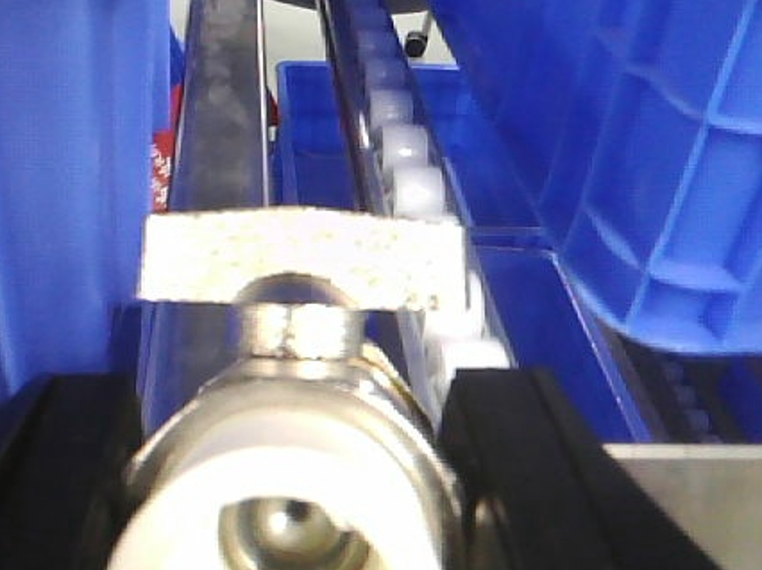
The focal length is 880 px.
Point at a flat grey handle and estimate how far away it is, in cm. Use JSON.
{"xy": [301, 263], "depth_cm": 11.0}
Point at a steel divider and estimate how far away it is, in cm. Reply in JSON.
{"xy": [217, 56], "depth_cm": 41.7}
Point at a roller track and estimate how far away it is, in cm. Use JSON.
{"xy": [414, 170], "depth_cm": 39.9}
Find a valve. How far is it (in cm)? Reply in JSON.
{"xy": [288, 519], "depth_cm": 9.6}
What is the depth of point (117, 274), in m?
0.24
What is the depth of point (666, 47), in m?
0.27
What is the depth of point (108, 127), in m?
0.22
